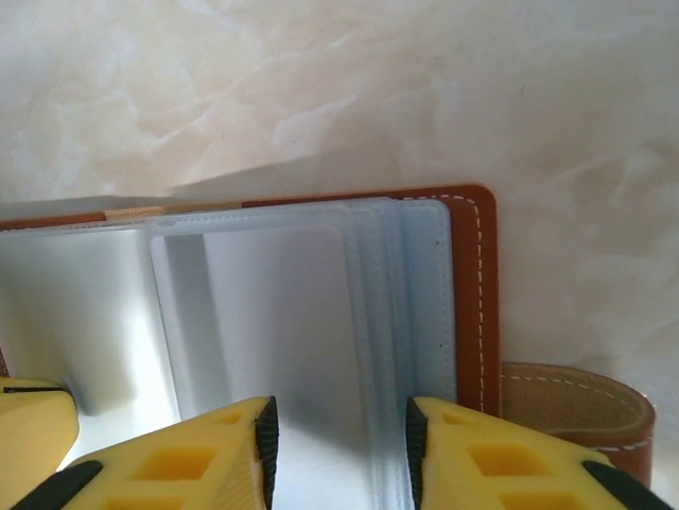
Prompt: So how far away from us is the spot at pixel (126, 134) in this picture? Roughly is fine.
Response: 11 centimetres

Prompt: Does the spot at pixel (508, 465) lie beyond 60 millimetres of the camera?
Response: yes

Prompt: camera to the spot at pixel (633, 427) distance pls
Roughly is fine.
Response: 9 centimetres

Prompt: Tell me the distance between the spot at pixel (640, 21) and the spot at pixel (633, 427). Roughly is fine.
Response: 8 centimetres

